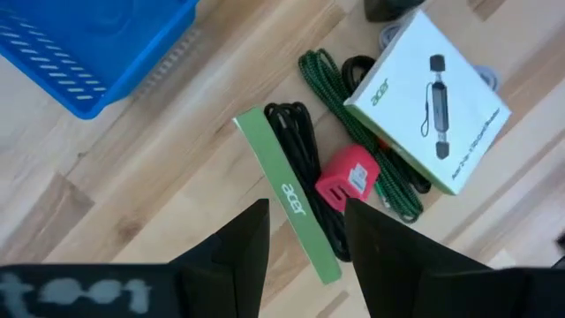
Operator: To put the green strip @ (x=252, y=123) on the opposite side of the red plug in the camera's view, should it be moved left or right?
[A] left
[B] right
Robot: [B] right
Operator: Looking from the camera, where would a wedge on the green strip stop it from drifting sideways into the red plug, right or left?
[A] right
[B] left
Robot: [A] right
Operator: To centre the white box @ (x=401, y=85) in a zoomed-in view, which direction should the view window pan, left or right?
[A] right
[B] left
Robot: [A] right
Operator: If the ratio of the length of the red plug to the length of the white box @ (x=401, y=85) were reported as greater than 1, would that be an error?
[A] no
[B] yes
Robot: [B] yes
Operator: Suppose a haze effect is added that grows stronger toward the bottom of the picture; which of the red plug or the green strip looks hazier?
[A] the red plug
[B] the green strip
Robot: [A] the red plug
